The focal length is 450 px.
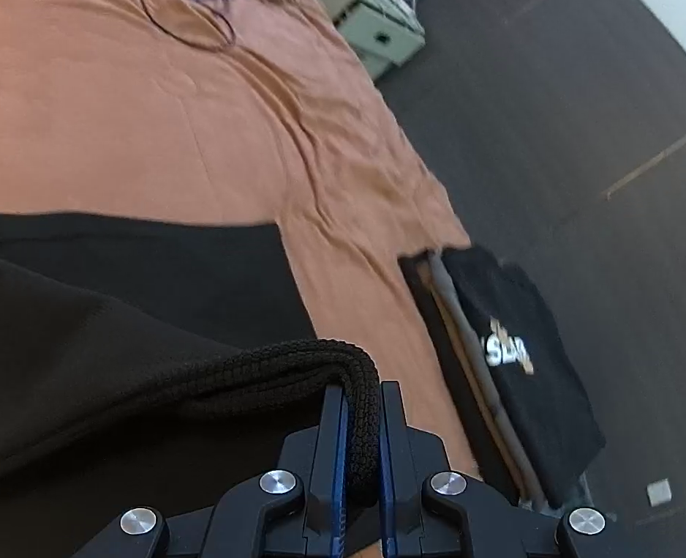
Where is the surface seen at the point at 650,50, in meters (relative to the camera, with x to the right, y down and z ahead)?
(0.966, -0.725, 1.046)

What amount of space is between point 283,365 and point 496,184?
1.487 m

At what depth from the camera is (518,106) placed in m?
1.372

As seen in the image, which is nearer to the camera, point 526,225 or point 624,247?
point 624,247

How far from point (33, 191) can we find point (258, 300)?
0.725 feet

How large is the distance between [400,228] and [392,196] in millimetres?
56

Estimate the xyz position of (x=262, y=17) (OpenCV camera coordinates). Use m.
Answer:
(-0.142, -0.450, 0.681)

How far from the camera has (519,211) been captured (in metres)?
1.426

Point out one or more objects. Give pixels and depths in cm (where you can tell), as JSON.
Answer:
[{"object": "black knit garment", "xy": [48, 326]}, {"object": "orange bedspread", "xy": [26, 99], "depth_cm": 32.9}, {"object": "small white cabinet", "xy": [377, 25], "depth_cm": 135.1}, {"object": "logo", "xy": [516, 355], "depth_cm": 54.8}]

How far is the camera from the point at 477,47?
142.3cm

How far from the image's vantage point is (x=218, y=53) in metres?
0.557

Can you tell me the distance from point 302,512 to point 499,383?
474 millimetres

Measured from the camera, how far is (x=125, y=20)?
0.464m

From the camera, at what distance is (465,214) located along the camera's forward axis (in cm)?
155.3

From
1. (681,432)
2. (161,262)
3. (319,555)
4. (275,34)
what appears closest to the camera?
(319,555)

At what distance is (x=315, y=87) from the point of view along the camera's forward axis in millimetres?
663

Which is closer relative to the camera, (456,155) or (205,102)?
(205,102)

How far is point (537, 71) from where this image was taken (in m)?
1.306
